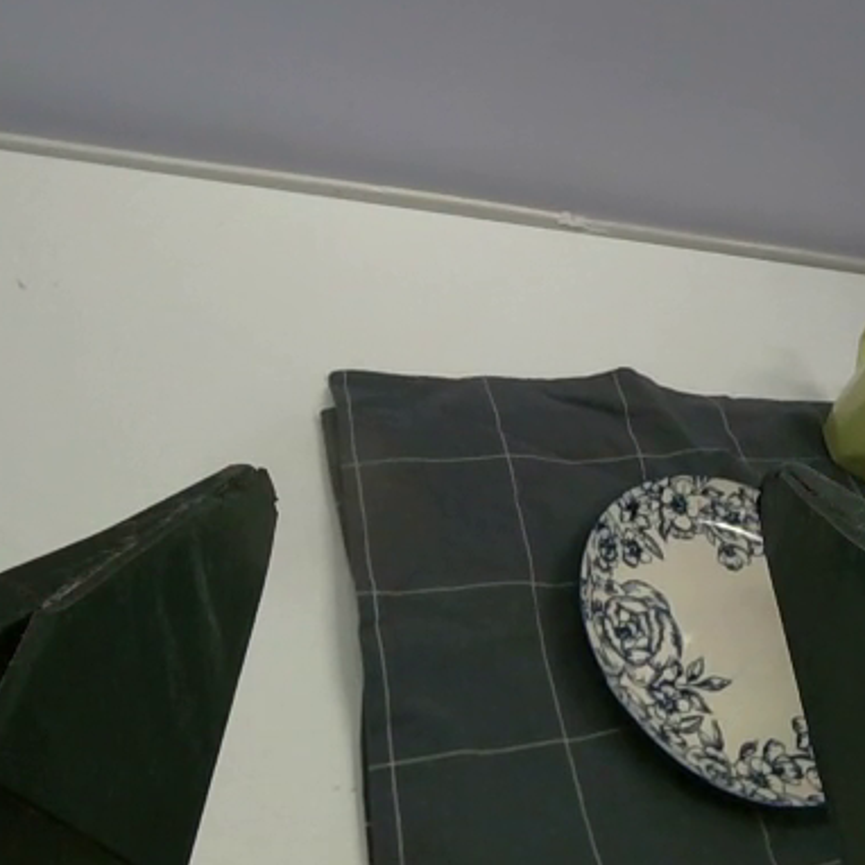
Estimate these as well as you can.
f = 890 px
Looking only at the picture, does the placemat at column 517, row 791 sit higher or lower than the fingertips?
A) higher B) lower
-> B) lower
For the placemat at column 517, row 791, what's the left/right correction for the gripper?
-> Left 1.1 cm
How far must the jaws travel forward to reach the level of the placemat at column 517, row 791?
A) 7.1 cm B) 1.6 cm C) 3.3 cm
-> C) 3.3 cm
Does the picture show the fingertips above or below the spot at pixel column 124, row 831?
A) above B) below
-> A) above
